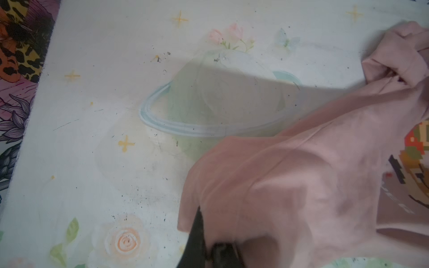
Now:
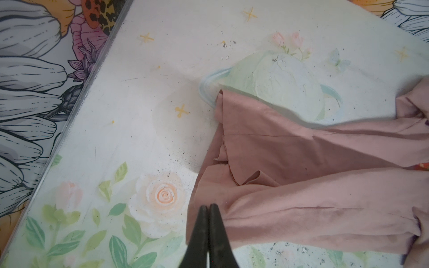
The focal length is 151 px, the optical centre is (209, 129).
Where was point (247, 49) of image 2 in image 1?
[184, 57]
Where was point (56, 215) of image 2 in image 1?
out of view
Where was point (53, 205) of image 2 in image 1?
out of view
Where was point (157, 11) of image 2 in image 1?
[78, 45]
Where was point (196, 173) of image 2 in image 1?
[156, 208]
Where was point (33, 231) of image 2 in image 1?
out of view
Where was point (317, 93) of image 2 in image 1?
[272, 82]
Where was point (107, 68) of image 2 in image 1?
[35, 121]
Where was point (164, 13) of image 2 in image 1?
[86, 45]
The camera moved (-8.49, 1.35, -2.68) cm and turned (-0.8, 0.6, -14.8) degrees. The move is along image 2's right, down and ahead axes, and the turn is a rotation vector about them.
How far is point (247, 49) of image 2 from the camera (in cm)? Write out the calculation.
In image 1: (184, 57)
Lens distortion: small, but non-square pixels can throw off triangulation
Estimated depth ~ 28.1 cm
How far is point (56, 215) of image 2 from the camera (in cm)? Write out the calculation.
In image 1: out of view, so can't triangulate
Estimated depth ~ 23.0 cm
